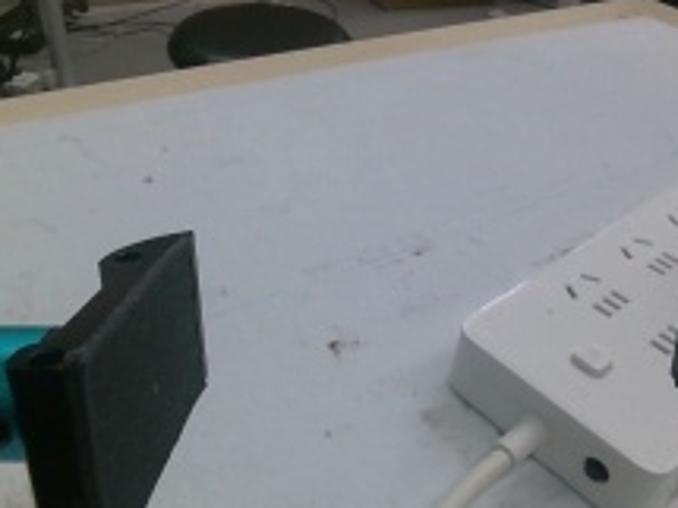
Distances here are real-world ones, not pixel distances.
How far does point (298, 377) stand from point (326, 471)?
0.044m

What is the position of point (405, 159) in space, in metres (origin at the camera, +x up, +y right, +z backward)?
(0.056, 0.039, -0.404)

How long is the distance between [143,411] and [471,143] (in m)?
0.368

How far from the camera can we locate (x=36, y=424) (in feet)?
0.232

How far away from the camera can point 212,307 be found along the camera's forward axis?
296 millimetres

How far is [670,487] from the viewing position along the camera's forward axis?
0.698 ft

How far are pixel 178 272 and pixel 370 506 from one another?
154 millimetres

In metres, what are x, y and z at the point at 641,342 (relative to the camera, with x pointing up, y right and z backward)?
(-0.033, 0.112, -0.247)

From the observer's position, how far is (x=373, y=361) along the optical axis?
10.84 inches

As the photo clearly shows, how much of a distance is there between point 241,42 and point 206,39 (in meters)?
0.057

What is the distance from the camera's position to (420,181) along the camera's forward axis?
38.6cm

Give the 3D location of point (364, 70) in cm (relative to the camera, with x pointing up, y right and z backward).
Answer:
(13.4, 1.9, -50.4)

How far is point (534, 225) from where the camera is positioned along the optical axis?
35.5 centimetres

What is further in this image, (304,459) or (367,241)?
(367,241)

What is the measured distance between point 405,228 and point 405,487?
151mm

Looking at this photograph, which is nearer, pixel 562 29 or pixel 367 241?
pixel 367 241

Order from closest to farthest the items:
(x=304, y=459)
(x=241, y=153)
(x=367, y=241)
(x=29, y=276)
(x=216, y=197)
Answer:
(x=304, y=459) → (x=29, y=276) → (x=367, y=241) → (x=216, y=197) → (x=241, y=153)

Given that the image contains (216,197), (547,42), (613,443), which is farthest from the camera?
(547,42)

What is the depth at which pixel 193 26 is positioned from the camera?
46.60 inches

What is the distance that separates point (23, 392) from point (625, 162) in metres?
0.411

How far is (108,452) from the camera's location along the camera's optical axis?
7.4 cm

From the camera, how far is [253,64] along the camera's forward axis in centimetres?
50.6

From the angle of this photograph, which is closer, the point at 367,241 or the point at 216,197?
the point at 367,241
